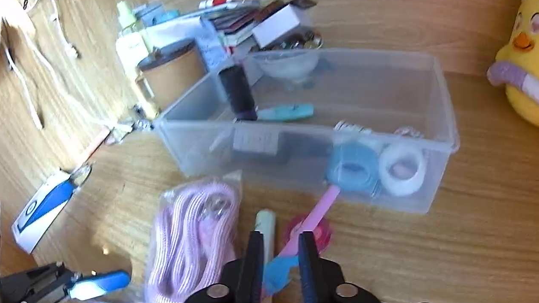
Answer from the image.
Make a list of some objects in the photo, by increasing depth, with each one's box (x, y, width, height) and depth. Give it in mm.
1. white tape roll: [379, 144, 48, 53], 164 mm
2. blue tape roll: [326, 142, 53, 52], 183 mm
3. black cylindrical bottle: [219, 65, 38, 56], 234 mm
4. clear plastic bin: [155, 49, 304, 164], 271 mm

